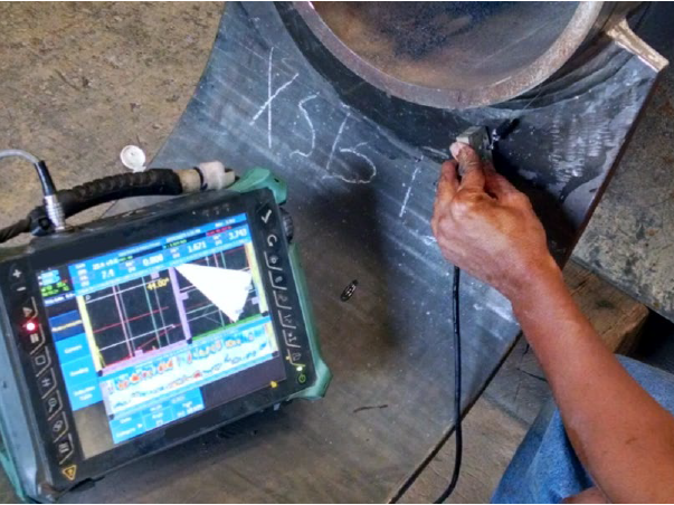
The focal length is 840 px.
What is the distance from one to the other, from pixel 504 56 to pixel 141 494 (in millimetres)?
704

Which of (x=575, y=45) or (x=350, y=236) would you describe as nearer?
(x=575, y=45)

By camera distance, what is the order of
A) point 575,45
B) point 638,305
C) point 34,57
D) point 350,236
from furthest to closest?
point 34,57 → point 638,305 → point 350,236 → point 575,45

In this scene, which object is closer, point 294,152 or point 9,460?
point 9,460

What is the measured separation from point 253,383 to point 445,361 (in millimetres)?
309

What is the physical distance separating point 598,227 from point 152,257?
0.86 m

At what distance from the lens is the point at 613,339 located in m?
1.53

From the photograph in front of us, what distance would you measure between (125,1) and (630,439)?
1.65m

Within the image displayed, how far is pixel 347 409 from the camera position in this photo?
116 cm

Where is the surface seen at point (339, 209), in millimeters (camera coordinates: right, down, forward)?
(3, -65, 1273)

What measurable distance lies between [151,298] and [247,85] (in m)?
0.45

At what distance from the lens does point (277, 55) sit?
1.24 meters

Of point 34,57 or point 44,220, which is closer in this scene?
point 44,220

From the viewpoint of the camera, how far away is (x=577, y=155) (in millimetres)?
1059

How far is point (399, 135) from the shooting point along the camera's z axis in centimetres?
120

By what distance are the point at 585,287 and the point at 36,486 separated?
3.53 feet

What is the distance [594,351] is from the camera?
92 centimetres

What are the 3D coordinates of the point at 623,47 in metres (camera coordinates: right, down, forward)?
(0.32, -0.23, 0.96)

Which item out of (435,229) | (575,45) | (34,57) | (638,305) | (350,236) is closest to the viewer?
(575,45)

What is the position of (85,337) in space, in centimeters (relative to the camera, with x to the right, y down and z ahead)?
(-28, 10, 93)

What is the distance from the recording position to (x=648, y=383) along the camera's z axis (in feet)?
3.90

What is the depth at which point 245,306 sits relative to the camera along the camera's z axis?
102 cm

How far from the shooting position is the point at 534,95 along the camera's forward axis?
1036 mm
